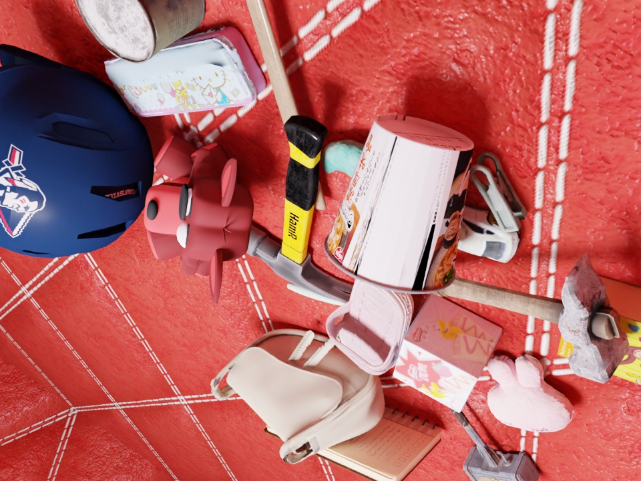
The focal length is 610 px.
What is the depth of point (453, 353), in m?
0.685
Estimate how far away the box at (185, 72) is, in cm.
65.6
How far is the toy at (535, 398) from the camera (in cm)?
73.3
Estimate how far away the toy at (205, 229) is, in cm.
69.7
